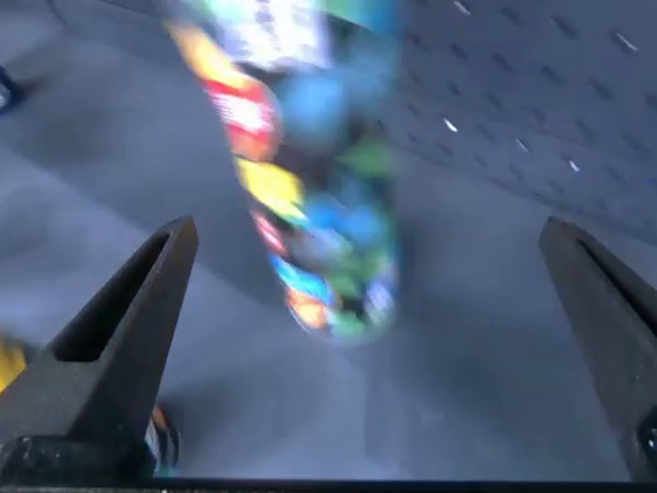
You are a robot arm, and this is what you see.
The back can seen at (x=323, y=178) — depth?
Answer:
16.0cm
distance from the point at (x=262, y=329) to the back can seen at (x=323, y=178)?
Answer:
12.3cm
How far is the point at (x=362, y=369) from me, looking through this camera?
Answer:
23.5cm
Nearer to camera: the point at (x=122, y=99), or the point at (x=337, y=311)?
Answer:
the point at (x=337, y=311)
How far apart, point to point, are the point at (x=489, y=264) and the point at (x=122, y=99)?
Answer:
34.4cm
